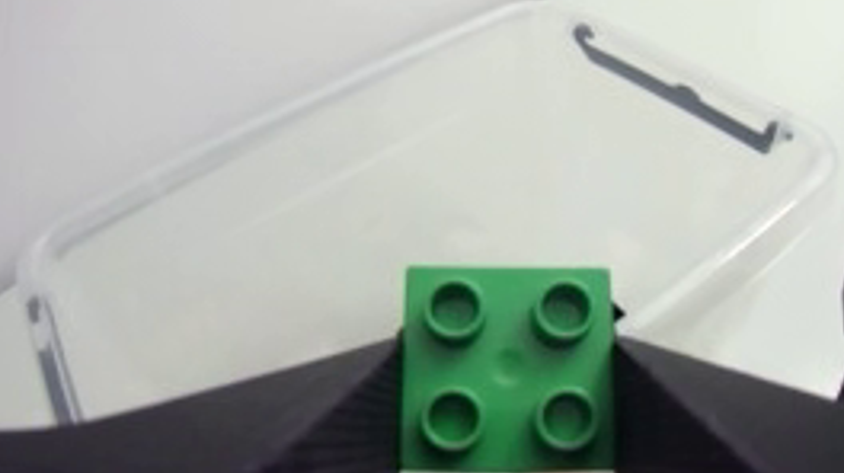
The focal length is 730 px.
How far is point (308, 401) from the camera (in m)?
0.068
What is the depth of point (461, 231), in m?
0.387
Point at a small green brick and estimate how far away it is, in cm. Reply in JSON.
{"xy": [506, 327], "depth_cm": 10.3}
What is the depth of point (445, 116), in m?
0.352
